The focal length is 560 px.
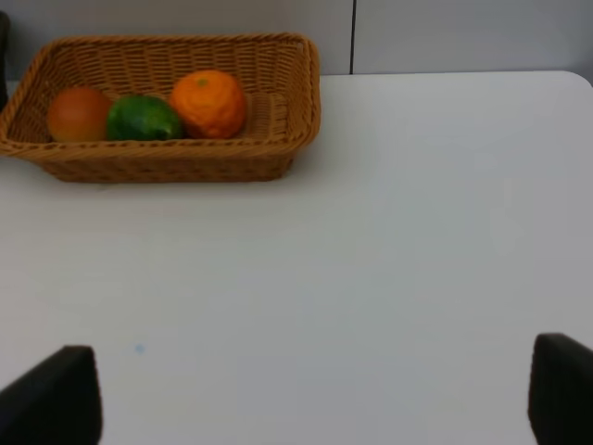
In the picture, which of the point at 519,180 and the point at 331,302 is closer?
the point at 331,302

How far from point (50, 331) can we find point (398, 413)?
27.4 centimetres

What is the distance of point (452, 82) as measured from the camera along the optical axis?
0.67 m

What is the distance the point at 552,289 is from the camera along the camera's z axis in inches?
17.99

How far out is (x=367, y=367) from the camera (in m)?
0.41

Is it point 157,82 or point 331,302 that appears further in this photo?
point 157,82

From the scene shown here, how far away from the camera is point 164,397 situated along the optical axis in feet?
1.32

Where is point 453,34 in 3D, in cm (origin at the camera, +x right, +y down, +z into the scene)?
(18.4, -22.1, 65.1)

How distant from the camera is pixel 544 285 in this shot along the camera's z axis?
0.46m

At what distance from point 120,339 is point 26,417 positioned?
361 mm

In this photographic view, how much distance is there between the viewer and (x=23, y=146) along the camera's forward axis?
1.607 feet

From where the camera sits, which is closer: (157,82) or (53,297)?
(53,297)

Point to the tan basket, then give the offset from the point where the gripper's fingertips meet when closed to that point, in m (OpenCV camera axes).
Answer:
(166, 158), offset (-0.118, -0.091, 0.374)

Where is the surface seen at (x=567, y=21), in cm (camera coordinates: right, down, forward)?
(31.0, -23.2, 63.9)

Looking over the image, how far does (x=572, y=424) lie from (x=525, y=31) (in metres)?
0.64

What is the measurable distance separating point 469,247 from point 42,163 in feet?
1.29

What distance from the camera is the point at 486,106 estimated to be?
2.082ft

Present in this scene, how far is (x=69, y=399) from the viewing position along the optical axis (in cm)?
10.5
